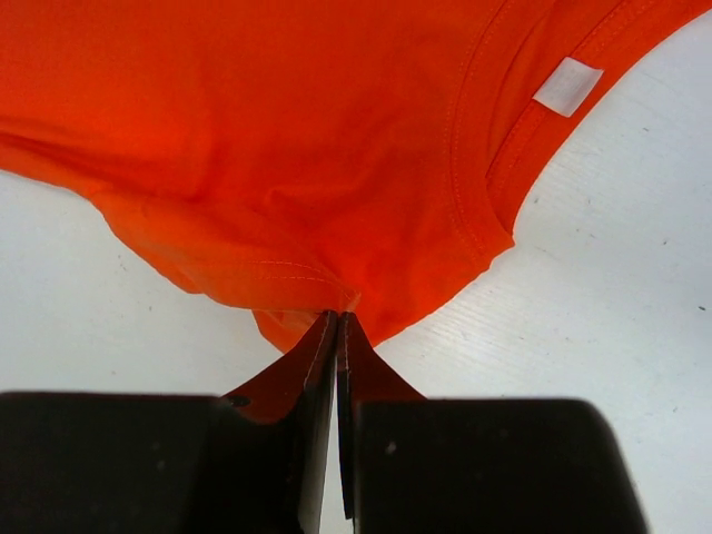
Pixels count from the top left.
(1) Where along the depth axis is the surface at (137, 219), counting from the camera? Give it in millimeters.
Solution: About 264 mm.
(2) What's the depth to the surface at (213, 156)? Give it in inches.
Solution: About 10.5 in.
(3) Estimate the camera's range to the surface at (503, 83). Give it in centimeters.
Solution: About 23.6 cm.
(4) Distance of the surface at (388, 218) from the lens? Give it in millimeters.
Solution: About 264 mm.
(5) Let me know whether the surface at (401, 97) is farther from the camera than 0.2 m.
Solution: Yep.
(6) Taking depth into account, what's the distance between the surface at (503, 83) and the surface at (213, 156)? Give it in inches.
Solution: About 6.8 in.
